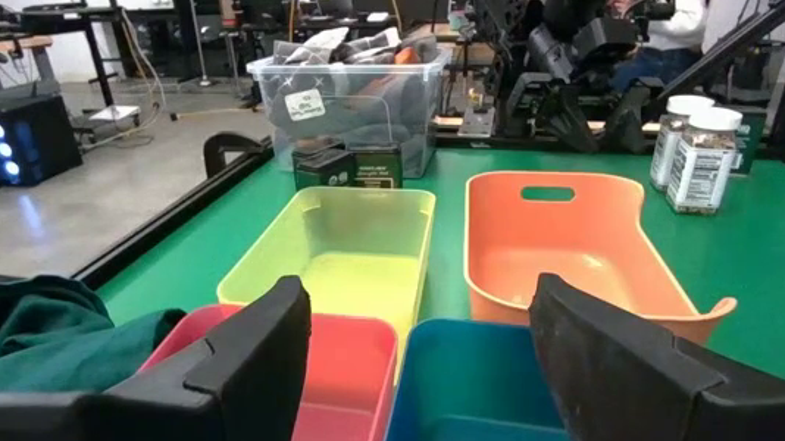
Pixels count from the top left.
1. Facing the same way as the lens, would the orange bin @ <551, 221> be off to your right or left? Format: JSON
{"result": "right"}
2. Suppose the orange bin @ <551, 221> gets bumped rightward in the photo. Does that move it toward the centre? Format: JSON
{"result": "no"}
